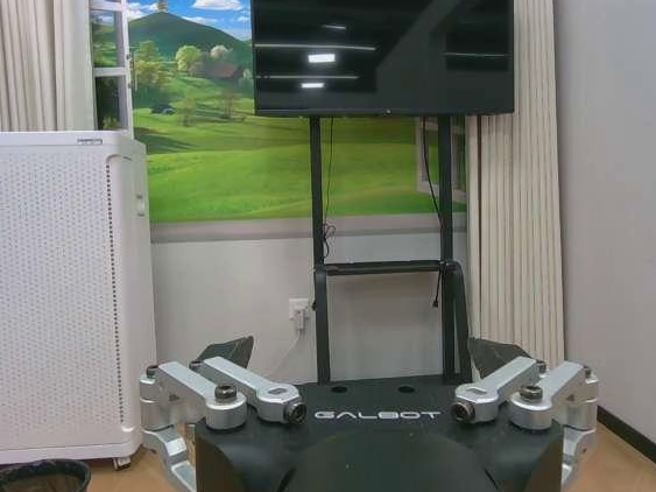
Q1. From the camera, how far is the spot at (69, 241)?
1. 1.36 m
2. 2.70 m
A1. 1.

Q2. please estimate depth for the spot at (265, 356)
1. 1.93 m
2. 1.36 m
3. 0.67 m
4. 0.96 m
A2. 1.

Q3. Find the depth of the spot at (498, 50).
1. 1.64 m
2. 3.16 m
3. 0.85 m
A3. 1.

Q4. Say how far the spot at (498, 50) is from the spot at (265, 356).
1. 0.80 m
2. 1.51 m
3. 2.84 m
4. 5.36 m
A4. 2.

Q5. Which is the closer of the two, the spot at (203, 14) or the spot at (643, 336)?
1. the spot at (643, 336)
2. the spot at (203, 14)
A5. 1.

